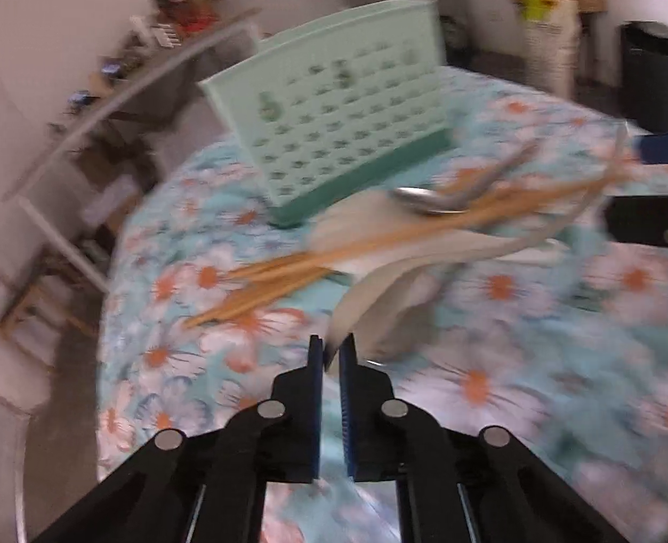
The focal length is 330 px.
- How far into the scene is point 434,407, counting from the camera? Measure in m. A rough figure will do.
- That's 0.14 meters.
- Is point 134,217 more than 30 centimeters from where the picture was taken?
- Yes
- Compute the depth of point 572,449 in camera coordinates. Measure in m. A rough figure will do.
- Somewhere near 0.10 meters.
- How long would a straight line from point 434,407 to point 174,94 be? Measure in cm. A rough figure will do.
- approx 211 centimeters
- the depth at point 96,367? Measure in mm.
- Looks like 966 millimeters.
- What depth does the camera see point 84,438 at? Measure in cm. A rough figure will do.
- The camera is 76 centimeters from point 84,438.
